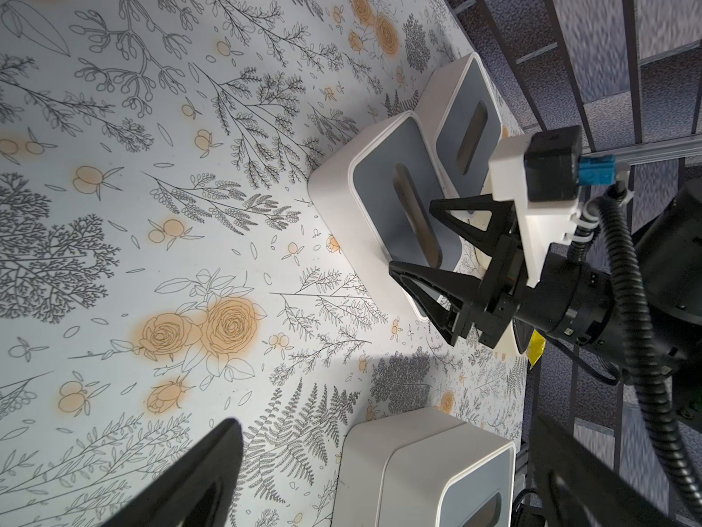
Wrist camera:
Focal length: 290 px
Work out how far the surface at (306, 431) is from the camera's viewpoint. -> 286 mm
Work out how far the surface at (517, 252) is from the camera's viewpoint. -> 210 mm
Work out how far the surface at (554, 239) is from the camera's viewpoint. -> 170 mm
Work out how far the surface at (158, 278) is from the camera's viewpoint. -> 209 mm
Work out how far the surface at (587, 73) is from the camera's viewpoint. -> 521 mm
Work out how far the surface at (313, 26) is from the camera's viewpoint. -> 278 mm
